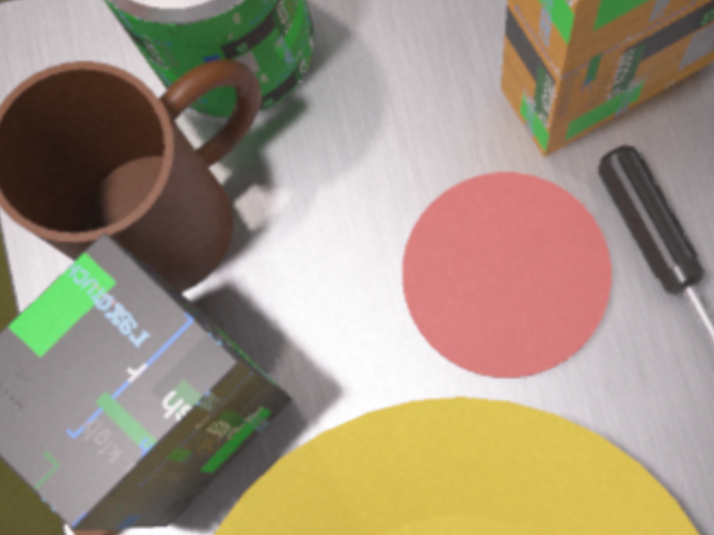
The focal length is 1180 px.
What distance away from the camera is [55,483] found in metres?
0.390

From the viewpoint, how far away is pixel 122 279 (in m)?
0.403

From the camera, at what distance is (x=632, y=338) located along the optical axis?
0.503 metres

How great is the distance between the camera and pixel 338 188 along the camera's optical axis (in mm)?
529

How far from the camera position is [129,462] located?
39.0cm

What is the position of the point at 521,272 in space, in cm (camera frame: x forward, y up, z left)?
(50.9, -0.2, -7.1)

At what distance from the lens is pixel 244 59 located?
0.480 m

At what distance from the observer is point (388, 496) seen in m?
0.490

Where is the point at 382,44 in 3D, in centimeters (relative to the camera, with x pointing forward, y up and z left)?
(54.2, 10.1, -1.2)

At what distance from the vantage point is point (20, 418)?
0.396 metres

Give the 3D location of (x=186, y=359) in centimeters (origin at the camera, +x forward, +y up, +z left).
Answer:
(39.5, -3.0, 5.5)

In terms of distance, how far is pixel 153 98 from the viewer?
0.431 meters
